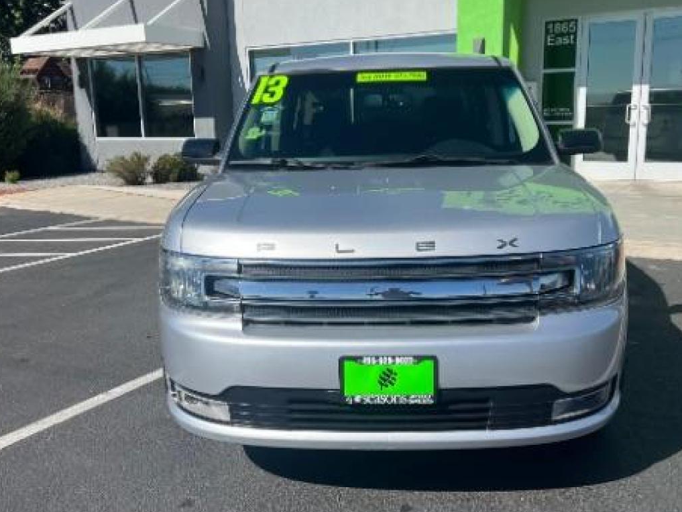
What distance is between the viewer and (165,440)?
12.4ft

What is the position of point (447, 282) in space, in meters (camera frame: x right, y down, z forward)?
(0.40, 0.10, 2.77)

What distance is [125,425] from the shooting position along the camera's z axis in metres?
3.99

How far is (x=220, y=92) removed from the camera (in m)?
16.6

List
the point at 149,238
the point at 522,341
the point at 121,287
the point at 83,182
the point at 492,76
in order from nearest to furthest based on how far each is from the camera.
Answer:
the point at 522,341, the point at 492,76, the point at 121,287, the point at 149,238, the point at 83,182

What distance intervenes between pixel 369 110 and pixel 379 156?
38 centimetres

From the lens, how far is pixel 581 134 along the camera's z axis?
4501 millimetres

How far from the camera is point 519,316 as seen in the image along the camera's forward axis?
110 inches

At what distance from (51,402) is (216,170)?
1675mm

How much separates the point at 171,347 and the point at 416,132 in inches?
73.3

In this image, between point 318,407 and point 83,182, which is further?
point 83,182

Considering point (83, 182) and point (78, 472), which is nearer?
point (78, 472)

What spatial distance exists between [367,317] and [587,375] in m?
0.85

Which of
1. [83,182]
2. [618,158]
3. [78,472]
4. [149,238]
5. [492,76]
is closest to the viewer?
[78,472]

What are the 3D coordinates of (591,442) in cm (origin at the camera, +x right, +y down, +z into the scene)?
(121, 90, 358)

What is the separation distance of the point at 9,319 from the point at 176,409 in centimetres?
369

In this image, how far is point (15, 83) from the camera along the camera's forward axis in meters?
16.6

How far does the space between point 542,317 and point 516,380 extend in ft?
0.87

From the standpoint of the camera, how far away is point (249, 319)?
2882mm

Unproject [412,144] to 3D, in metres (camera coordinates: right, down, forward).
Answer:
(0.39, -0.60, 4.02)

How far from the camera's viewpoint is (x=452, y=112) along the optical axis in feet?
13.7

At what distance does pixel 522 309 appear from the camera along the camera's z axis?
2802 millimetres
